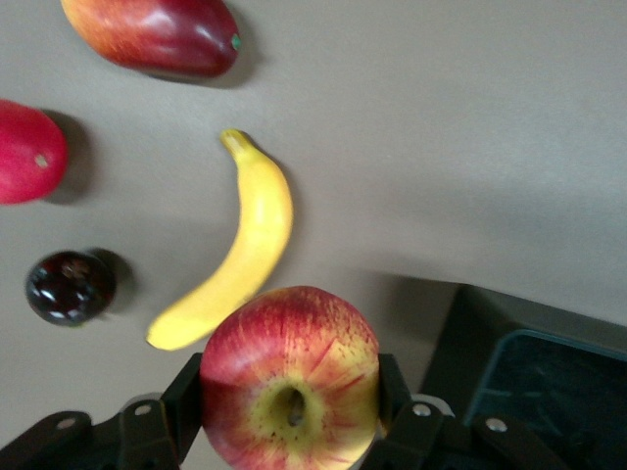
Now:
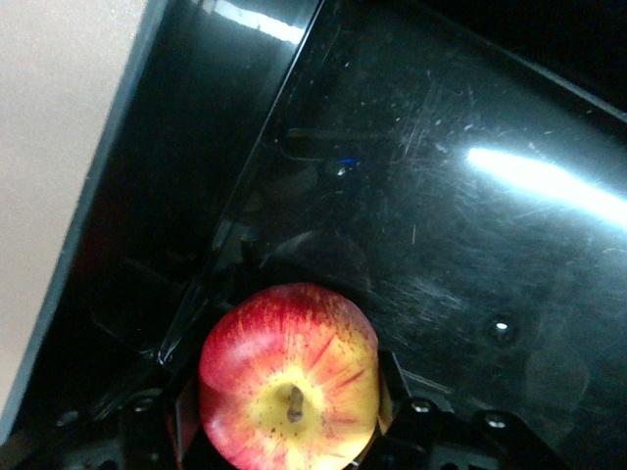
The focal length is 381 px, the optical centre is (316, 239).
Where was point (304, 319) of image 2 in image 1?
moved
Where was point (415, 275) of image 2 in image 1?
[527, 420]
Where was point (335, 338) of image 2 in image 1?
moved
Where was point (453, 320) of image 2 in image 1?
[552, 438]
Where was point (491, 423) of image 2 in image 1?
on the gripper
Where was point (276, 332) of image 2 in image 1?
moved
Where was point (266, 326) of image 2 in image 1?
moved
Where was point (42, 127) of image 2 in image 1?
hidden
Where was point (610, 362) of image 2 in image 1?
out of view
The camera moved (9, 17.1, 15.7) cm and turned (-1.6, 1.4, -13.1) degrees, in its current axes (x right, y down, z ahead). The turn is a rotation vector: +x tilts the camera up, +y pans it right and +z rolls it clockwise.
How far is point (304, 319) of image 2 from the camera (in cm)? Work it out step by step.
In image 1: it moved, so can't triangulate
Depth ≈ 13.7 cm
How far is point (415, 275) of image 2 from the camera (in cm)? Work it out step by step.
In image 1: (527, 420)
Lens distortion: small
Without the rotation = (527, 420) rotated by (1.6, -1.4, 13.1) degrees = (468, 446)
Shift in y = 446 − 275 = 171 px
Pixels from centre = 446 − 239 = 207 px
Depth = (focal length × move down − pixels from centre × move ahead) ÷ shift = (381 × 17.1 − 207 × 15.7) ÷ 171 = (6515.1 − 3249.9) ÷ 171 = 3265.2 ÷ 171 = 19.1 cm
